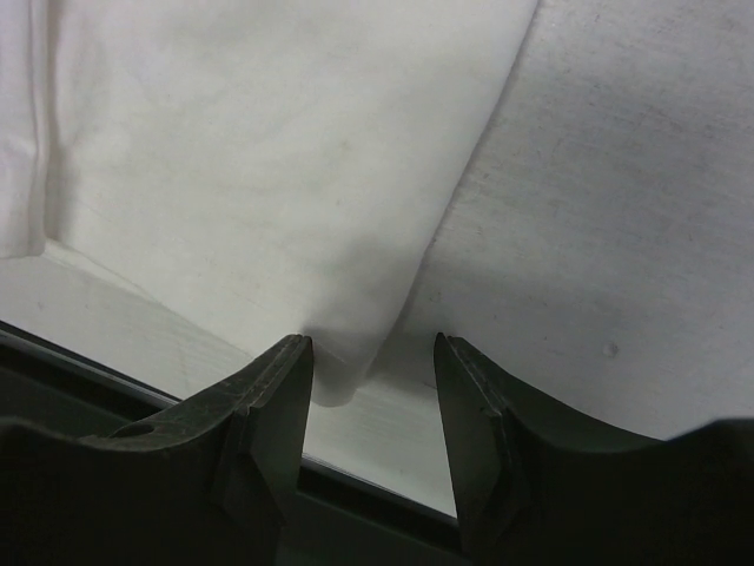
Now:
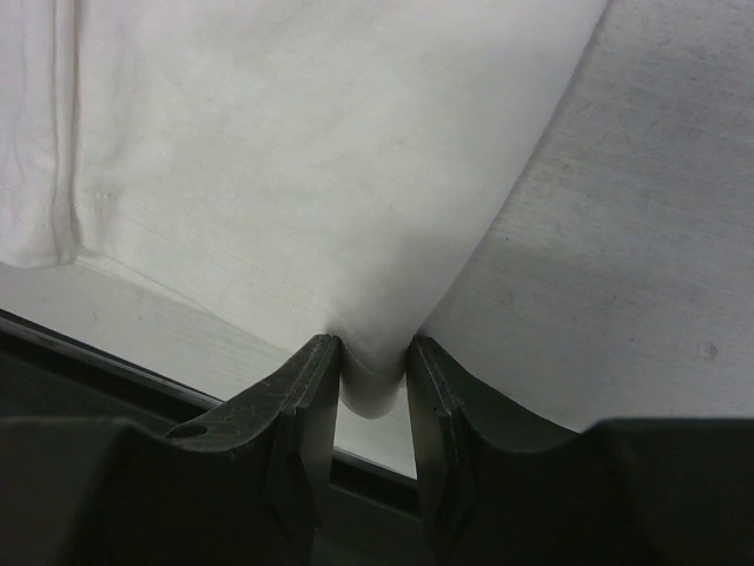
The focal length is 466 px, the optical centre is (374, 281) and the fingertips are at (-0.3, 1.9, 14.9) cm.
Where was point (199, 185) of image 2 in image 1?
[154, 176]
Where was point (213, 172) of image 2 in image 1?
[168, 164]
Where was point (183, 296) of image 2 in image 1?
[135, 286]
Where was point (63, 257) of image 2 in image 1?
[33, 247]
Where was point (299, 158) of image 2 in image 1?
[251, 155]
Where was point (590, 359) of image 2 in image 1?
[509, 355]
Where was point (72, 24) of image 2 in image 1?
[46, 12]
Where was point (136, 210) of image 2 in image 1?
[91, 197]
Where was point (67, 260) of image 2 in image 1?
[37, 250]
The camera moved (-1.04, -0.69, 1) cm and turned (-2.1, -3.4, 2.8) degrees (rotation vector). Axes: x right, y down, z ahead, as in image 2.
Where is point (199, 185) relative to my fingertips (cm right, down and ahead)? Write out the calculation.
Match in image 1: (154, 176)
Lens distortion: small
Corrected for the turn = (154, 176) rotated by (2.1, 3.4, -2.8) degrees = (180, 171)
Parallax in x = 180 - 199 = -19 px
Pixels from centre = 180 - 374 = -194 px
Depth = (focal length * move right - pixels from centre * move ahead) / parallax = (466 * (-1.04) - (-194) * 1) / (-19) = (-484.64 - (-194)) / (-19) = -290.64 / (-19) = 15.3 cm
Right of the camera = (x - centre x) * depth / focal length = (199 - 374) * 15.3 / 466 = -5.7 cm
Down from the camera = (y - centre y) * depth / focal length = (185 - 281) * 15.3 / 466 = -3.2 cm
Offset = (right, down, depth) - fingertips = (-5.7, -3.2, 15.3) - (-0.3, 1.9, 14.9) = (-5.4, -5.1, 0.4) cm
If I closed now, would that point be between the fingertips? no
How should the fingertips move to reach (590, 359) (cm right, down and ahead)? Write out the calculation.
Match in image 1: (509, 355)
Lens distortion: small
Corrected for the turn = (509, 355) rotated by (2.1, 3.4, -2.8) degrees = (542, 331)
Parallax in x = 542 - 590 = -48 px
Pixels from centre = 542 - 374 = 168 px
Depth = (focal length * move right - pixels from centre * move ahead) / parallax = (466 * (-1.04) - 168 * 1) / (-48) = (-484.64 - 168) / (-48) = -652.64 / (-48) = 13.6 cm
Right of the camera = (x - centre x) * depth / focal length = (590 - 374) * 13.6 / 466 = 6.3 cm
Down from the camera = (y - centre y) * depth / focal length = (359 - 281) * 13.6 / 466 = 2.3 cm
Offset = (right, down, depth) - fingertips = (6.3, 2.3, 13.6) - (-0.3, 1.9, 14.9) = (6.6, 0.4, -1.3) cm
If I closed now, would that point be between the fingertips? no
